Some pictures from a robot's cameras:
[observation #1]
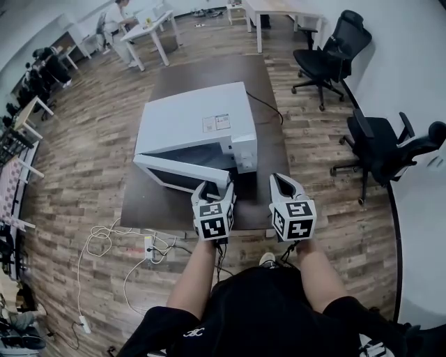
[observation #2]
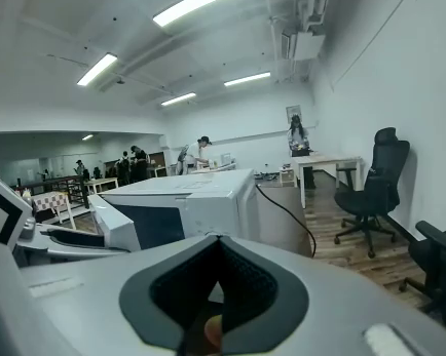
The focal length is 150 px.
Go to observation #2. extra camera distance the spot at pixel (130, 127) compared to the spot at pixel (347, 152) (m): 1.91
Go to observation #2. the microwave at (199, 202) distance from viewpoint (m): 0.26
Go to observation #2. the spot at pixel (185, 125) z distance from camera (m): 5.58
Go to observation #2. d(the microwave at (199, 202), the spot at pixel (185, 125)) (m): 5.86
